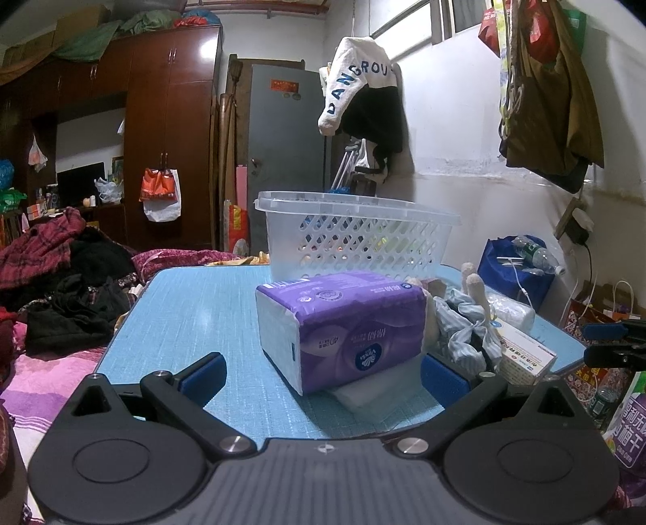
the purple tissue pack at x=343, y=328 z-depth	21 cm
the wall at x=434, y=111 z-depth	118 cm
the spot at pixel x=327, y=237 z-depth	37 cm
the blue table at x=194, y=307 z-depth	36 cm
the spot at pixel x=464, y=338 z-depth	25 cm
